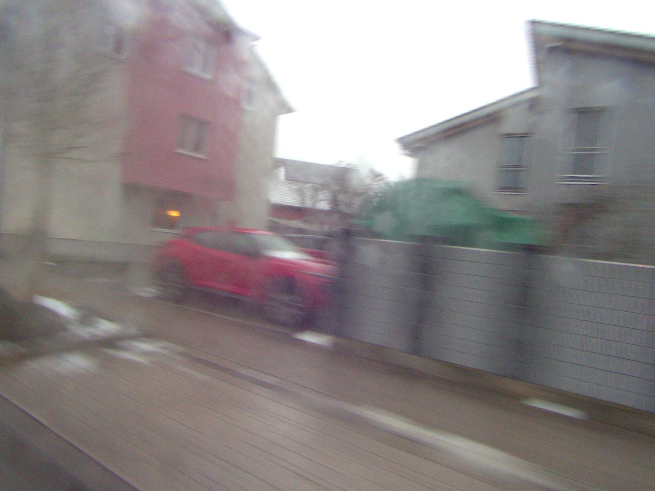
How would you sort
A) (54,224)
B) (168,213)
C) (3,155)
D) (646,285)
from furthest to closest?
(168,213)
(54,224)
(3,155)
(646,285)

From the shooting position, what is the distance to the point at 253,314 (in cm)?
765

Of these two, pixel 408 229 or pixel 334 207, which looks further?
pixel 334 207

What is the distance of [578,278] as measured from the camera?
4.26 m

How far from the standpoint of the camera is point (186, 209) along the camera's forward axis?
15.8m

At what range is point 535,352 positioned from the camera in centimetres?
437

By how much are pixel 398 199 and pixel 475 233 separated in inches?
56.3

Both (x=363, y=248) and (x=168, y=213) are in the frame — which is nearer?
(x=363, y=248)

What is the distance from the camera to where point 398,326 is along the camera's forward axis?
17.0 feet

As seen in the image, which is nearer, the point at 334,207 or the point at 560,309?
the point at 560,309

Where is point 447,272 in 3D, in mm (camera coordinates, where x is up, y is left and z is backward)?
(-320, -1455, -4934)

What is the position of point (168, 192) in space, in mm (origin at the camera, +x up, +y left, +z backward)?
(1890, 5863, -14801)

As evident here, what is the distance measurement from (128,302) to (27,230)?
24.1 ft

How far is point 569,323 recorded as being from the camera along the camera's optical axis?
4.28 metres

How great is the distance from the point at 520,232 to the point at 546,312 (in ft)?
8.98

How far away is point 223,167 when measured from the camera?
15377 millimetres

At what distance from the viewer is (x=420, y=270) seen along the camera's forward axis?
5.05 m

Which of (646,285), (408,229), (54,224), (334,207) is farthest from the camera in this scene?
(334,207)

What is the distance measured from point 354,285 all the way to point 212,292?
10.8 ft

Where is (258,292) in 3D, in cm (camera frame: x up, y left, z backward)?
(-81, 123, -714)

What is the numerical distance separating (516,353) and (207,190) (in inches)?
502

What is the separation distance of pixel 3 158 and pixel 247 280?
908 cm

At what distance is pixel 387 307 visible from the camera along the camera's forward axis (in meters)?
5.31
